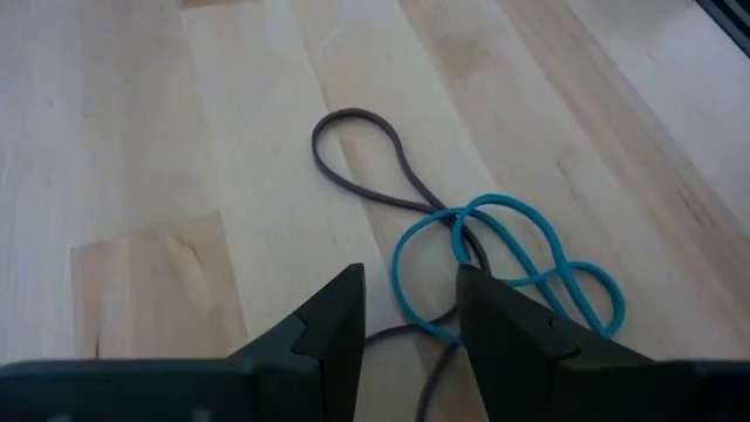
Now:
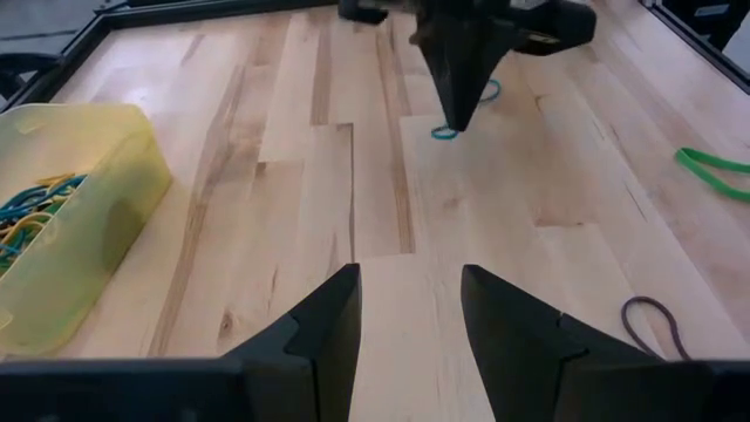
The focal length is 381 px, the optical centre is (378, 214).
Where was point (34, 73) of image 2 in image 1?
out of view
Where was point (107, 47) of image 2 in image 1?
out of view
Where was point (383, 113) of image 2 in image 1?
out of view
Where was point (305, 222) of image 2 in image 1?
out of view
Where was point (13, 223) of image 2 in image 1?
out of view
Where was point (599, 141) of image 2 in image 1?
out of view
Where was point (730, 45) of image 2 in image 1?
out of view
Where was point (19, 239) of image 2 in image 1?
out of view
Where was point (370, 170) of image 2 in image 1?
out of view
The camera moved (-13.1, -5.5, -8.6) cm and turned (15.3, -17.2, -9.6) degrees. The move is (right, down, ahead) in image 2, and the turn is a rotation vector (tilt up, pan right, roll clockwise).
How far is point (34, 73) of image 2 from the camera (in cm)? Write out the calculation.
Same point in image 1: out of view, so can't triangulate
Estimated depth ~ 44.9 cm
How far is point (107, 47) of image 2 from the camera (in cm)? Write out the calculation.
Same point in image 1: out of view, so can't triangulate
Estimated depth ~ 52.0 cm
